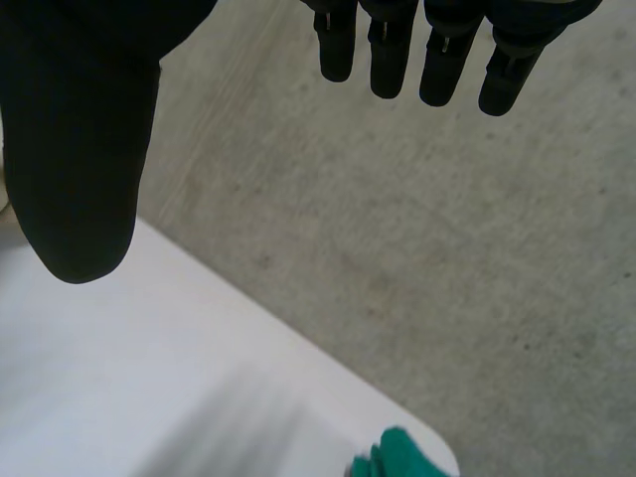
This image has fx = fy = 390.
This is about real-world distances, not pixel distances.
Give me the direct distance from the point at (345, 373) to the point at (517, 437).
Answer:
12.0in.
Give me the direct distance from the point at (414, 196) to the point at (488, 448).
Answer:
17.5in.
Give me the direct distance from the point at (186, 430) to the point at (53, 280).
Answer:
9.0in.
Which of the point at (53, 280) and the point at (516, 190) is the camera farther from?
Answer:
The point at (516, 190).
